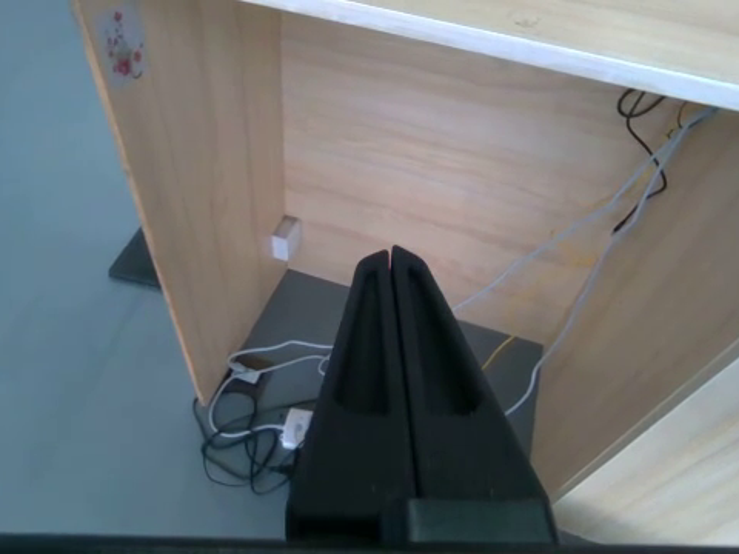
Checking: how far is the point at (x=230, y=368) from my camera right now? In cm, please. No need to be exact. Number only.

122

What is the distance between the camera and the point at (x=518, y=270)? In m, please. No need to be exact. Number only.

1.21

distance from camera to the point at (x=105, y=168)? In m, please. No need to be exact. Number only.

1.61

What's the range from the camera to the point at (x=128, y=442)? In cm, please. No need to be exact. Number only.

110

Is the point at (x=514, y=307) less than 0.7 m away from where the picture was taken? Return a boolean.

false

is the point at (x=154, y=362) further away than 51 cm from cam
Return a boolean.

true

